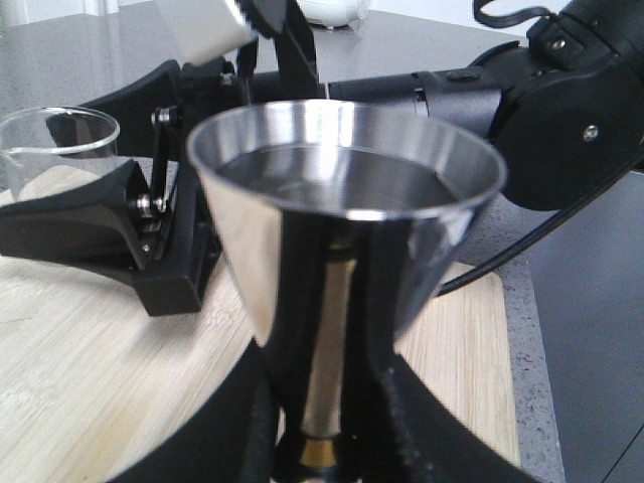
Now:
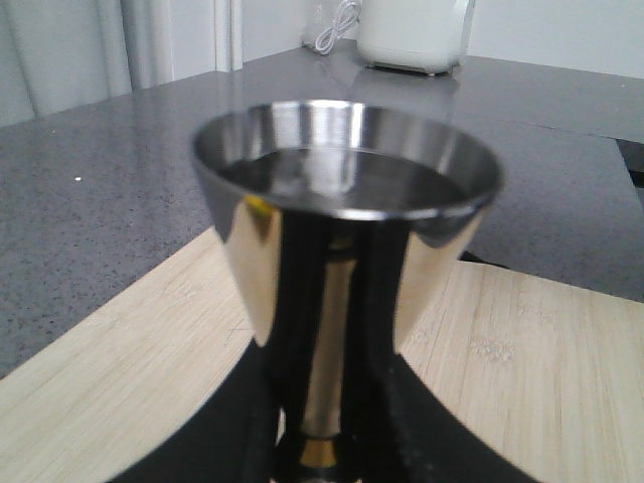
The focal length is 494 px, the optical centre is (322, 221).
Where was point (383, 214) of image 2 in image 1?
moved
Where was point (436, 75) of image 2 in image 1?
[335, 29]
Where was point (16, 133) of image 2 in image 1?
out of view
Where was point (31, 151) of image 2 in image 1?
out of view
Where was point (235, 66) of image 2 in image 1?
[110, 10]
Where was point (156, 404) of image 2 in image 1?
out of view
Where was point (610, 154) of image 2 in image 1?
hidden
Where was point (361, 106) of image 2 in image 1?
moved
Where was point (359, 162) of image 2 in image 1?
moved
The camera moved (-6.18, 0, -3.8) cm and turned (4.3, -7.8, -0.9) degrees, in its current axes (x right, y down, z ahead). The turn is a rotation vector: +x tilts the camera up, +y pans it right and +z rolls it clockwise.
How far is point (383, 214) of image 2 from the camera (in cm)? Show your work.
Match in image 1: it moved, so can't triangulate
Estimated depth ≈ 5.9 cm
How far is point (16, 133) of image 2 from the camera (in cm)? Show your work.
Match in image 1: out of view, so can't triangulate
Estimated depth ≈ 52.0 cm
